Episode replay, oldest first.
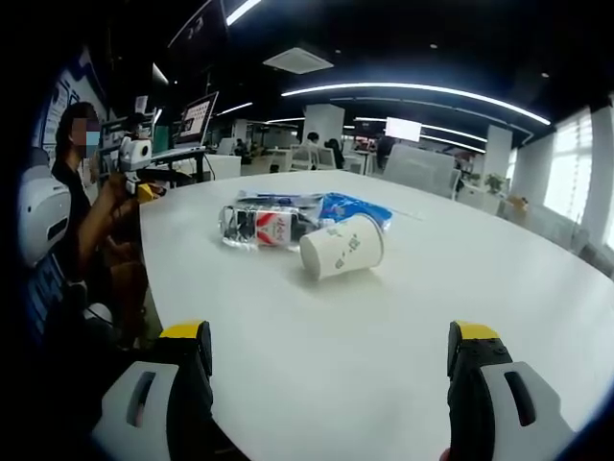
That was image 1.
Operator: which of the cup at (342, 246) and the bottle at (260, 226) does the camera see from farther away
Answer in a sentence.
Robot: The bottle sits farther back.
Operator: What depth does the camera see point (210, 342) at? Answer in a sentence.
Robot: That's 9.1 centimetres.
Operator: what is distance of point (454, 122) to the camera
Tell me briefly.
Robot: 391.4 centimetres from the camera.
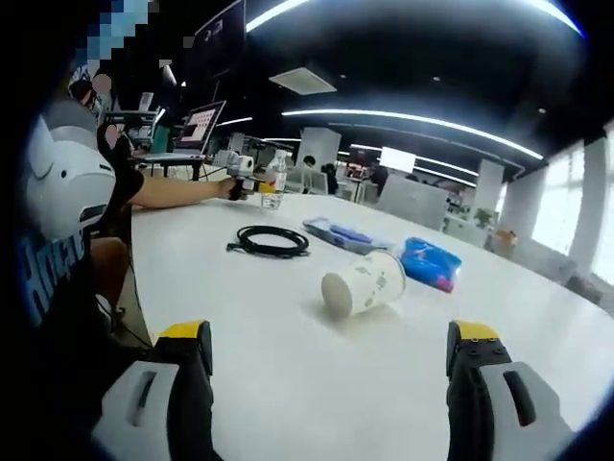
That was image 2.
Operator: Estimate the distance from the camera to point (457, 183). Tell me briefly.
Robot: Estimated at 459.9 centimetres.
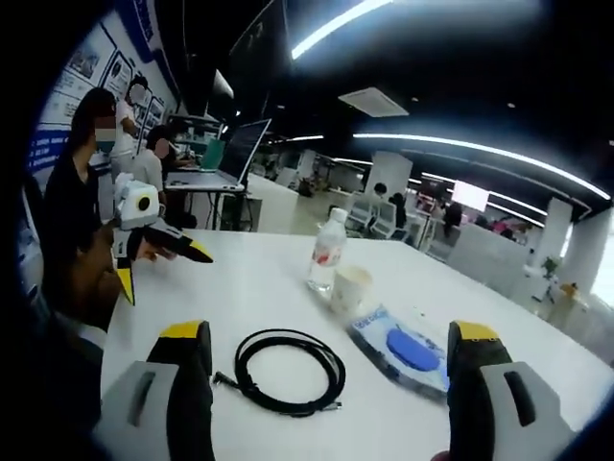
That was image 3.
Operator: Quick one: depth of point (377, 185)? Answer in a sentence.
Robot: I'd say 353.3 centimetres.
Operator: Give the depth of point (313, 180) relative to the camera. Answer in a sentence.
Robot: It's roughly 542.8 centimetres from the lens.
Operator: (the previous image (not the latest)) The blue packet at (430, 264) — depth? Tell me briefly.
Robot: Roughly 35.7 centimetres.
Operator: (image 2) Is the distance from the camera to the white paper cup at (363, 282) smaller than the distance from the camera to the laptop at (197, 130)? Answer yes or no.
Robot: yes
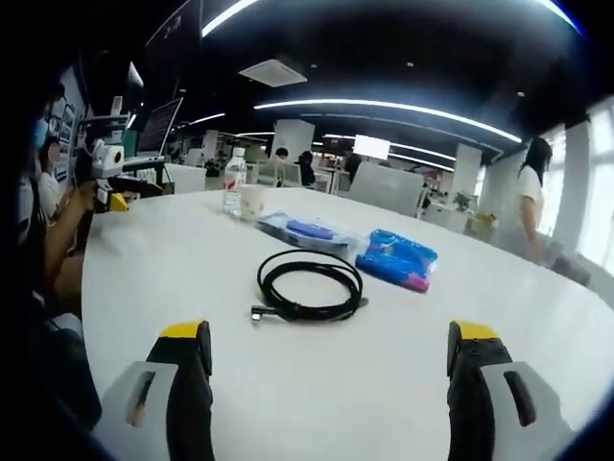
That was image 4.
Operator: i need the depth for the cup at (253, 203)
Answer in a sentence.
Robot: Its depth is about 45.5 centimetres.
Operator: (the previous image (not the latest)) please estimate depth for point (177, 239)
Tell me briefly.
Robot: Looks like 26.4 centimetres.
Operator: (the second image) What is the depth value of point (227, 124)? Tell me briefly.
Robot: 476.2 centimetres, roughly.
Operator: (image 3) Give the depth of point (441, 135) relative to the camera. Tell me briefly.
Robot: Estimated at 332.3 centimetres.
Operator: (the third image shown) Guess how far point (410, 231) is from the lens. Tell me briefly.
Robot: Around 349.4 centimetres.
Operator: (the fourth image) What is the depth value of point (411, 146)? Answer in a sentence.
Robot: The depth is 470.3 centimetres.
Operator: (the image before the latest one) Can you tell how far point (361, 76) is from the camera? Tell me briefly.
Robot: Close to 240.9 centimetres.
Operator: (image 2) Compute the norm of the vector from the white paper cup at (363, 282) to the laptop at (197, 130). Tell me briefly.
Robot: Approximately 91.2 centimetres.
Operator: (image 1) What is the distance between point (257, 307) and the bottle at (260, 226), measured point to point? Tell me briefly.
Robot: Roughly 12.4 centimetres.
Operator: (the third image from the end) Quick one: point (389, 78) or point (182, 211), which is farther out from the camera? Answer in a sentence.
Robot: Point (389, 78) is further away.
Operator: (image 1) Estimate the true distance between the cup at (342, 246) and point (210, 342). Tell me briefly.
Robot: Somewhere around 16.1 centimetres.
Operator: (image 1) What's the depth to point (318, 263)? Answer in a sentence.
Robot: I'd say 21.2 centimetres.
